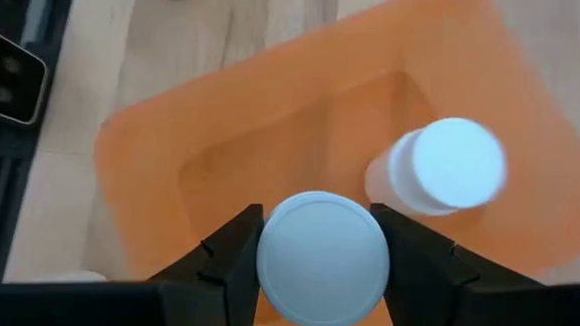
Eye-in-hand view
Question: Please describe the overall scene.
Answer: The photo looks down at an orange container resting on a pale wood-look surface. A white bottle-like object with a round top is in the container, while the black gripper holds another object with a round, pale top in the foreground. Part of a dark object is visible at the left edge.

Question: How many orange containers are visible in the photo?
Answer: There is one orange container.

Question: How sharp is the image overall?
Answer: Somewhat soft and blurry.

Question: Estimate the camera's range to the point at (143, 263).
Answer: About 187 mm from the camera.

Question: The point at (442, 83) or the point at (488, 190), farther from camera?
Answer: Probably the point at (442, 83).

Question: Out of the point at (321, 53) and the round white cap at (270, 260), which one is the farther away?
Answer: The point at (321, 53) is more distant.

